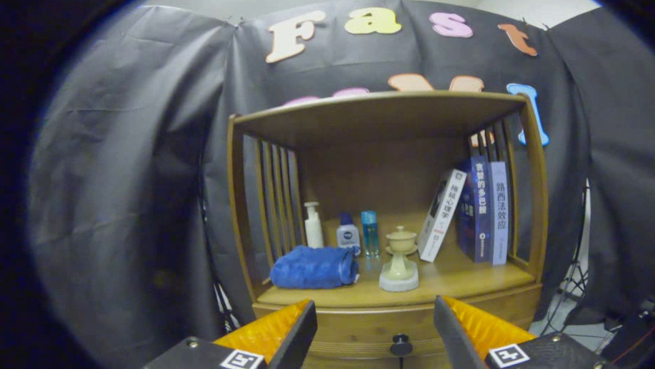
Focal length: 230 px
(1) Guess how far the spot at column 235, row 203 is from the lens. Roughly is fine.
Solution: Looks like 38 centimeters.
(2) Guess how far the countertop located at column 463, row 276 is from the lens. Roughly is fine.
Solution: Looks like 36 centimeters.
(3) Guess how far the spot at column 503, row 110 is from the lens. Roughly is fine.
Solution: Looks like 35 centimeters.
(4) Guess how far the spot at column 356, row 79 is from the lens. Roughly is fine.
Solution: Looks like 75 centimeters.
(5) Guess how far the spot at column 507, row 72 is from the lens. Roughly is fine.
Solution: Looks like 64 centimeters.
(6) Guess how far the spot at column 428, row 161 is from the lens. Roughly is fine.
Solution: Looks like 65 centimeters.
